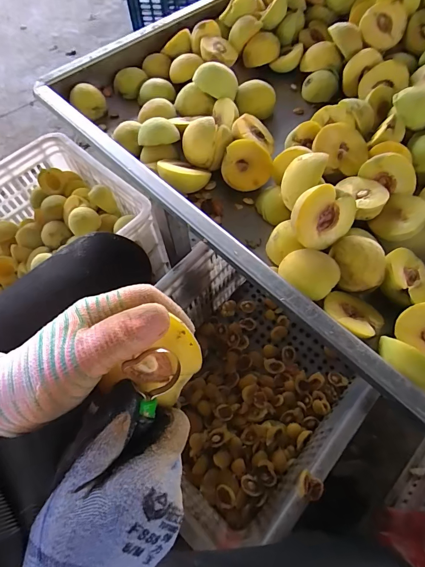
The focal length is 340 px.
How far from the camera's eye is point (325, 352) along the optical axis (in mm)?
741

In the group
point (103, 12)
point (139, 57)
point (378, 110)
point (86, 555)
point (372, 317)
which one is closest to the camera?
point (86, 555)

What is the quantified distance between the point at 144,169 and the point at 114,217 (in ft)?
0.983

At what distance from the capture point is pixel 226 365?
2.380 ft

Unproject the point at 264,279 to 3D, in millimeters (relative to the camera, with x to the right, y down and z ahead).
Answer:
(52, -4, 342)

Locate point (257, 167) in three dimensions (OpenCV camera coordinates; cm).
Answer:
(5.9, -15.3, 44.7)

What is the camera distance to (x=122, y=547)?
0.587ft

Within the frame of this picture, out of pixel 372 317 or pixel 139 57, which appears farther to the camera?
pixel 139 57

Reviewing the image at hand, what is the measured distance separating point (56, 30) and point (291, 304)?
1861mm

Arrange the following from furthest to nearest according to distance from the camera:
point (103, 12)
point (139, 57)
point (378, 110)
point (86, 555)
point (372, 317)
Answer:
1. point (103, 12)
2. point (139, 57)
3. point (378, 110)
4. point (372, 317)
5. point (86, 555)

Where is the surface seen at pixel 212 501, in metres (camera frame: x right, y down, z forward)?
(0.000, 0.382, 0.594)

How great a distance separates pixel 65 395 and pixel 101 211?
57.4 centimetres

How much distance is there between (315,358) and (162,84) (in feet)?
1.986

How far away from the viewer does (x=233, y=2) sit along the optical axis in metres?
0.581

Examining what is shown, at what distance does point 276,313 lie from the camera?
0.783 metres

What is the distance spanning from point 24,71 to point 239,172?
139.4 cm

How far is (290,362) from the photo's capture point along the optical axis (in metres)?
0.729

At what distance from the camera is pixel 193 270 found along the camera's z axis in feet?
1.905

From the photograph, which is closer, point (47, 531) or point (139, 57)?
point (47, 531)

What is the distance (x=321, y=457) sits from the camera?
1.370ft

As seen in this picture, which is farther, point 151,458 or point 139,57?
point 139,57

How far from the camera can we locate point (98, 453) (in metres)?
0.189

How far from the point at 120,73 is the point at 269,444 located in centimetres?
70.5
